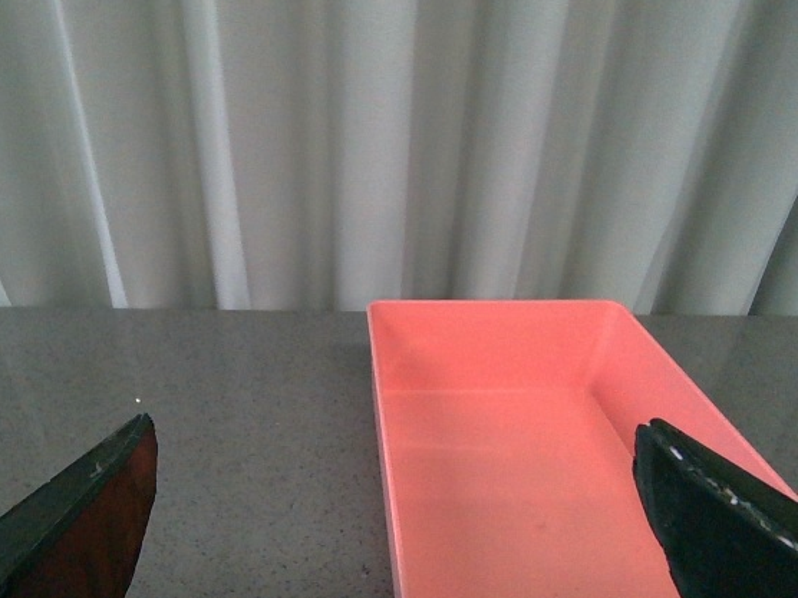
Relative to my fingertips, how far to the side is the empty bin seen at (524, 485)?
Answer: right: 14.5 cm
